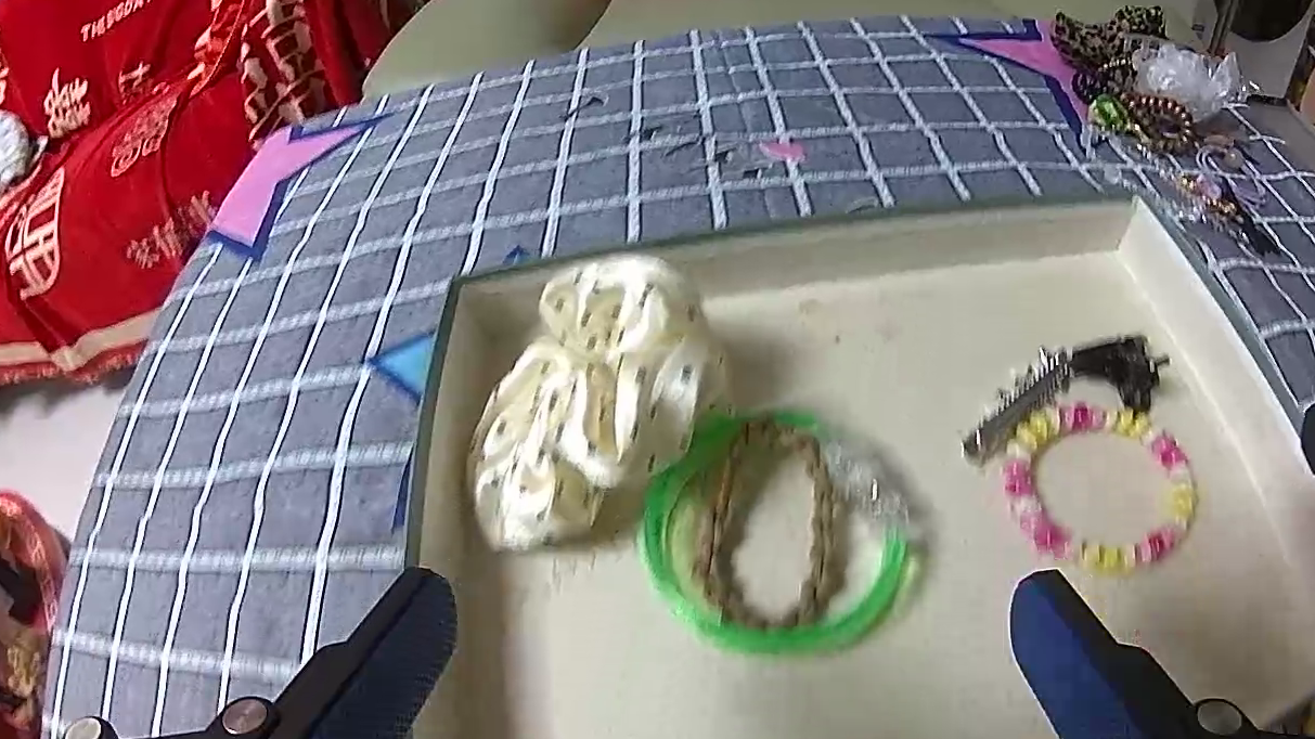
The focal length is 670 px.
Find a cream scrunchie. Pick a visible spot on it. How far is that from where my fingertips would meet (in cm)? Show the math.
Where the fingertips would meet: pixel (731, 557), depth ≈ 13.1 cm
Cream scrunchie: pixel (596, 390), depth ≈ 17.8 cm
Ahead = object depth - fingertip depth = 17.8 - 13.1 = 4.7 cm
Right of the fingertips ≈ -3.7 cm
Down from the fingertips ≈ -3.3 cm
Straight-line distance = √(ahead² + right² + down²) = √(4.7² + (-3.7)² + (-3.3)²) = 6.8 cm
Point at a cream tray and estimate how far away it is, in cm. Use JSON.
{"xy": [1199, 321], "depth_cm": 22.1}
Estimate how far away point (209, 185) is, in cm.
76.4
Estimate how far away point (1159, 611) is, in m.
0.171
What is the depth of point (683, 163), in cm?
32.6
